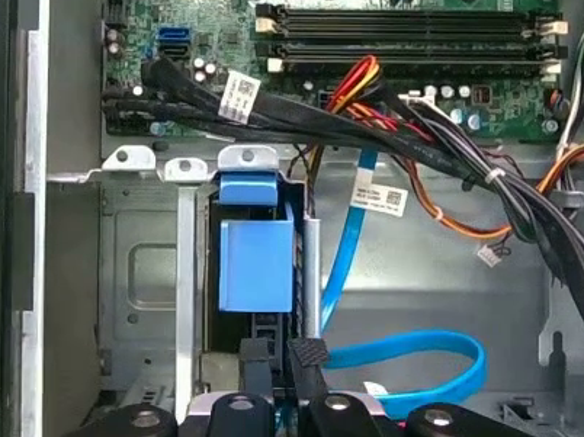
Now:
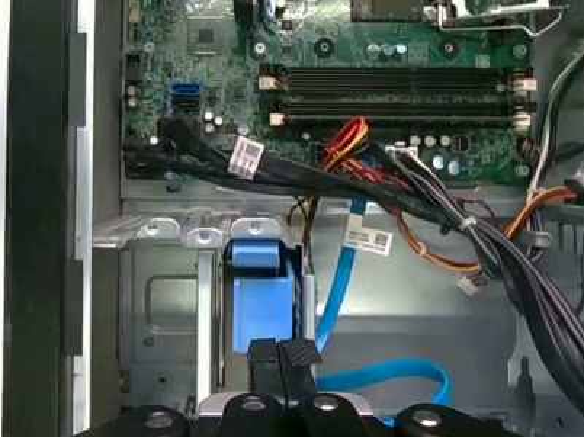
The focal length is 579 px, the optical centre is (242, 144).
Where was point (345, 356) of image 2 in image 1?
[354, 330]
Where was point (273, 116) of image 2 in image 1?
[272, 62]
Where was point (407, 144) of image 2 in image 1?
[422, 94]
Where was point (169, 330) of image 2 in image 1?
[155, 305]
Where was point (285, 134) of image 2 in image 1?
[285, 84]
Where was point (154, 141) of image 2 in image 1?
[138, 92]
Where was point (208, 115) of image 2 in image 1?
[198, 62]
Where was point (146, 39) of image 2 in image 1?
out of view
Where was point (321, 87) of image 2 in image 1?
[325, 32]
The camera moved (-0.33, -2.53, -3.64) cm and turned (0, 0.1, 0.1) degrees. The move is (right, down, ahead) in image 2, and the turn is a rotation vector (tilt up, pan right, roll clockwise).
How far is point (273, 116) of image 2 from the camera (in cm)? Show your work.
Same point in image 1: (272, 62)
Lens distortion: small
With the camera's turn undone = (272, 62) rotated by (0, -0.1, -0.1) degrees = (271, 62)
Parallax in y = 62 - 116 = -54 px
Pixels from centre = 62 - 144 = -82 px
Depth = (focal length * move down - pixels from centre * move ahead) / parallax = (579 * (-2.53) - (-82) * (-3.64)) / (-54) = (-1464.87 - 298.48) / (-54) = -1763.35 / (-54) = 32.7 cm
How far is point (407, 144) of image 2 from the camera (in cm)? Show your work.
Same point in image 1: (422, 94)
Lens distortion: small
With the camera's turn undone = (422, 94) rotated by (0, -0.1, -0.1) degrees = (421, 94)
Parallax in y = 94 - 144 = -50 px
Pixels from centre = 94 - 144 = -50 px
Depth = (focal length * move down - pixels from centre * move ahead) / parallax = (579 * (-2.53) - (-50) * (-3.64)) / (-50) = (-1464.87 - 182) / (-50) = -1646.87 / (-50) = 32.9 cm
